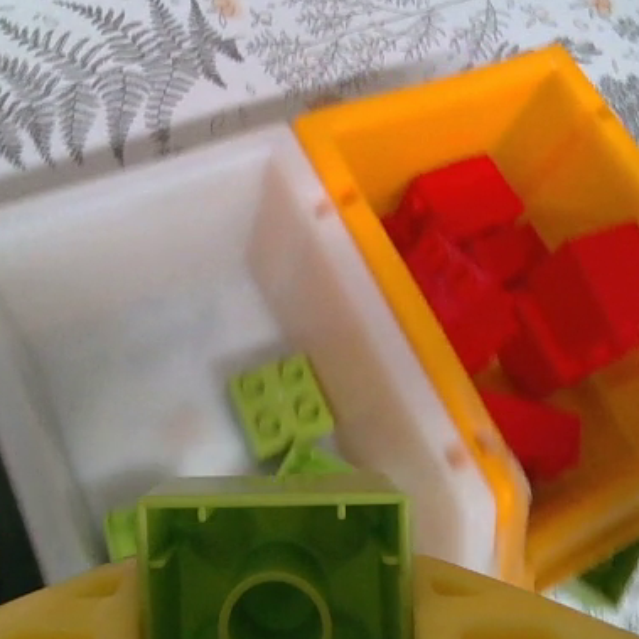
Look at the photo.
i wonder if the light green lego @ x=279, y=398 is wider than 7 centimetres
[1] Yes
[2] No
2
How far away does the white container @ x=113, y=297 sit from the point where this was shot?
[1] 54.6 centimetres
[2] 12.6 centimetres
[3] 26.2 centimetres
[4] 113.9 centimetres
3
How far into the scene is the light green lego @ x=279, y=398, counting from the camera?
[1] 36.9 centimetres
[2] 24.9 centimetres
2
